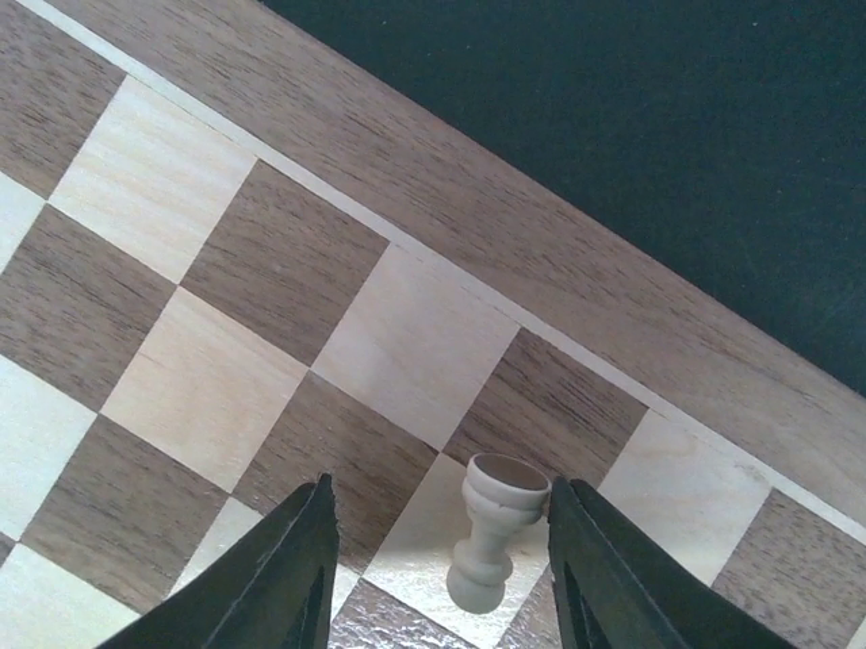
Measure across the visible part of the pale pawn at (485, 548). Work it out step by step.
True size: about 3.0 cm
Opposite edges: (465, 610), (515, 459)
Size in pixels = sqrt((515 - 465)^2 + (610 - 459)^2) = 159 px
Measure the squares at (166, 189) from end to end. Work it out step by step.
True size: about 3.0 cm
Opposite edges: (88, 139), (216, 221)
Size in pixels = sqrt((216 - 88)^2 + (221 - 139)^2) = 152 px
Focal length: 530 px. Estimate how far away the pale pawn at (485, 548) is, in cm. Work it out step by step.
Depth = focal length * true size / size in pixels = 530 * 3.0 / 159 = 10.0 cm
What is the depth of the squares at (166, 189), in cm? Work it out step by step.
Depth = focal length * true size / size in pixels = 530 * 3.0 / 152 = 10.5 cm
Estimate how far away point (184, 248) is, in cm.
10.2
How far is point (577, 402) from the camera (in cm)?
10.4
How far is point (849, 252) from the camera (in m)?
0.127
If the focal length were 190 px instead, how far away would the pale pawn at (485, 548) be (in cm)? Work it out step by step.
Depth = focal length * true size / size in pixels = 190 * 3.0 / 159 = 3.6 cm
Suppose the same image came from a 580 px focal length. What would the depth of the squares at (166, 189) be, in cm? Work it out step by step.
Depth = focal length * true size / size in pixels = 580 * 3.0 / 152 = 11.4 cm
